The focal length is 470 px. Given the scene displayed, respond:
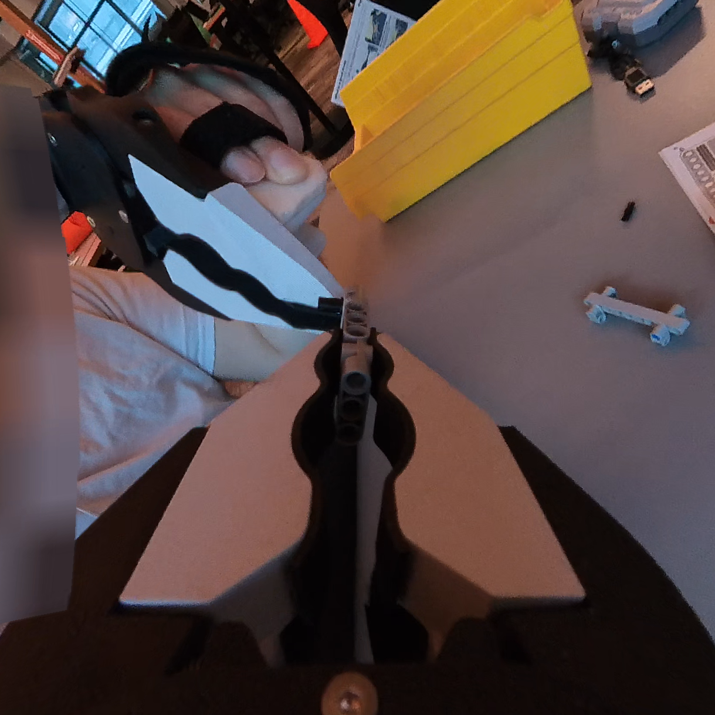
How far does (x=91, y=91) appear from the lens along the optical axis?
18.2 cm

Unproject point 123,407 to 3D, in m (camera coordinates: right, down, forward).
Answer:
(-0.201, 0.044, 0.404)

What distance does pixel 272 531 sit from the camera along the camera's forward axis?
0.073 m

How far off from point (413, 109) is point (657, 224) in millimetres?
269

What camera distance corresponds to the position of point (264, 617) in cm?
6.8

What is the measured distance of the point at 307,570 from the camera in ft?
0.232

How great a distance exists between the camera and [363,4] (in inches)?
56.55

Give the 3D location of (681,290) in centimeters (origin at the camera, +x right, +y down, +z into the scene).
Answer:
(21.6, -4.4, 31.7)

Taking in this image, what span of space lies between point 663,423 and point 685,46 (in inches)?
14.51

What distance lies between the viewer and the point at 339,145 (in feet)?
9.342

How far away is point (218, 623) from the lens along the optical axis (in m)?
0.061

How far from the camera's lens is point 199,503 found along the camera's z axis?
0.254 ft

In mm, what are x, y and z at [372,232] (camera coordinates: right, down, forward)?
(19, -164, 634)

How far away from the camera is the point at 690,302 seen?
0.310 meters
